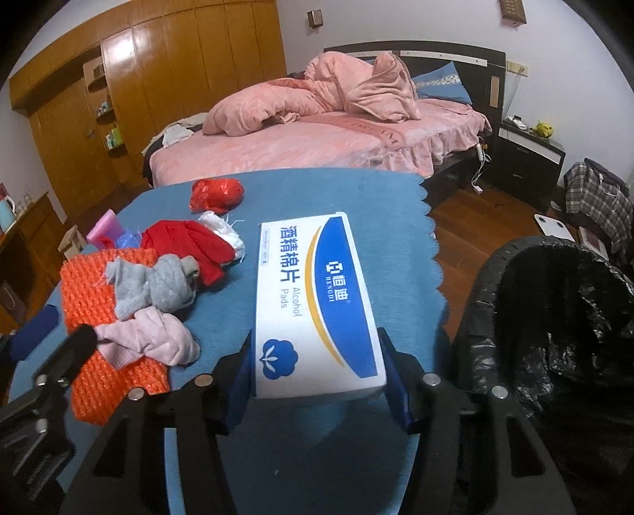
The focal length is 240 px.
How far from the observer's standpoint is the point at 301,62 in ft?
7.551

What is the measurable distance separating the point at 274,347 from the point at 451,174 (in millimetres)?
1275

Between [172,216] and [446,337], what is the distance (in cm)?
38.1

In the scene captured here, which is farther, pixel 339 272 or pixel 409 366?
pixel 339 272

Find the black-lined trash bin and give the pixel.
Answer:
[555,317]

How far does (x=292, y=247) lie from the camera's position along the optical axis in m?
0.130

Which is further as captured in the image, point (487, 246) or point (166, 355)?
point (487, 246)

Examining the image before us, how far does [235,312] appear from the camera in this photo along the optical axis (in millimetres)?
184

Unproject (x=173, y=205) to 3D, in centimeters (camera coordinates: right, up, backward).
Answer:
(-24.3, 11.2, -35.0)

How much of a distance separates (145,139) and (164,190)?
261.9 cm

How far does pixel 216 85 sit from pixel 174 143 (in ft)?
6.141

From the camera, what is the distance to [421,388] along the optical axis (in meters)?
0.071

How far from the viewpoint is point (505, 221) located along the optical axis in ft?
3.317

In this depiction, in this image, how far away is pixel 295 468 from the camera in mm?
101

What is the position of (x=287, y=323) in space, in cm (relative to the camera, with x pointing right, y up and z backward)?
(-1.3, -2.3, -10.5)

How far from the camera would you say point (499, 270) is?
157 millimetres

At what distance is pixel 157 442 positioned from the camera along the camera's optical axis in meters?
0.051

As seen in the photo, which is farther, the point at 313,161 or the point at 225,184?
the point at 313,161
